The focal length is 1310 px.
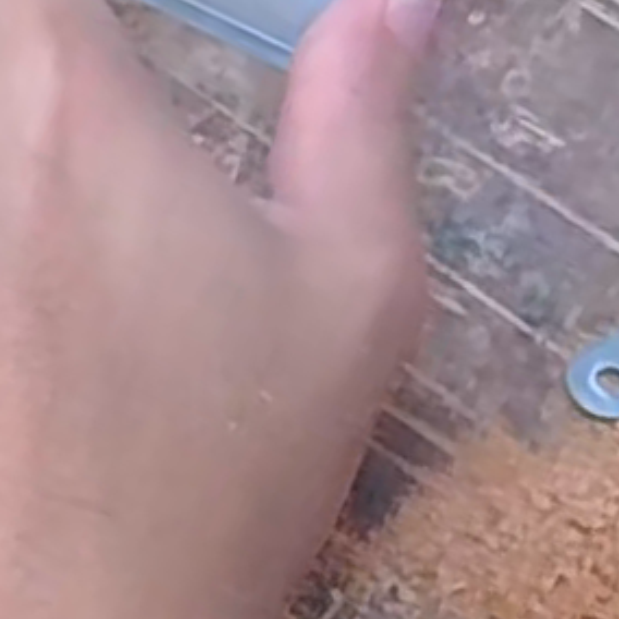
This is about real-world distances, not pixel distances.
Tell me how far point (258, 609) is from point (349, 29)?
91 millimetres

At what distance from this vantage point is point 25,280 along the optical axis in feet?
0.547

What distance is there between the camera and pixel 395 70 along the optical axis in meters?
0.209

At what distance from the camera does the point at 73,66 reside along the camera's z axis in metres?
0.176

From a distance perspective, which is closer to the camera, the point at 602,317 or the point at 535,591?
the point at 535,591

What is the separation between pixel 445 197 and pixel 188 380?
4.06 inches

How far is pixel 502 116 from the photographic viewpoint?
27.0cm

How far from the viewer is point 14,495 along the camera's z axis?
0.160 meters

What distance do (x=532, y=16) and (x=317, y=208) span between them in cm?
11.1

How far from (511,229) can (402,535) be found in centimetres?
6.6

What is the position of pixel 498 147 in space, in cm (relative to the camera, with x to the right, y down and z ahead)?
(3.7, -3.2, 26.7)

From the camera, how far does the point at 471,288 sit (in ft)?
0.827

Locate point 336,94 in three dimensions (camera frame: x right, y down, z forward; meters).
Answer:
(0.004, -0.032, 0.201)

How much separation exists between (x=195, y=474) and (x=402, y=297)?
40mm

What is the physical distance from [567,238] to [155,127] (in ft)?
0.353

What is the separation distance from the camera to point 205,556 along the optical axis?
0.167m

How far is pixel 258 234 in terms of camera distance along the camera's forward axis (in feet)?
0.595

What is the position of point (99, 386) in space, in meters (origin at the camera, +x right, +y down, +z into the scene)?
(-0.027, 0.010, 0.167)

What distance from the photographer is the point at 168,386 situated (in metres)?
0.171
